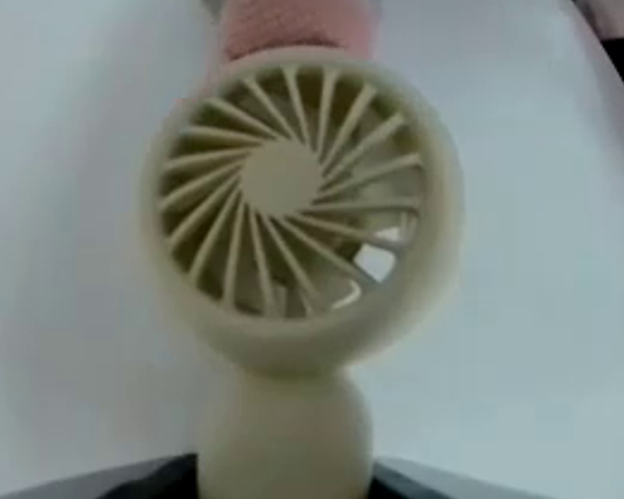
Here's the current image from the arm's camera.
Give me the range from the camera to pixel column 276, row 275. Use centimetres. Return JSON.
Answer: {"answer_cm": 6.7}
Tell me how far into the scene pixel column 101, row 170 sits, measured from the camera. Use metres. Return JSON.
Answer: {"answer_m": 0.111}
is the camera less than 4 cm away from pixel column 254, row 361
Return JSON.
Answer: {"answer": false}
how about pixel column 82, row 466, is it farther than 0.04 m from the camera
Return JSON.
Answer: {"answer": true}
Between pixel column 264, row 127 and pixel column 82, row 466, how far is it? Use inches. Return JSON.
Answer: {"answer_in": 4.5}
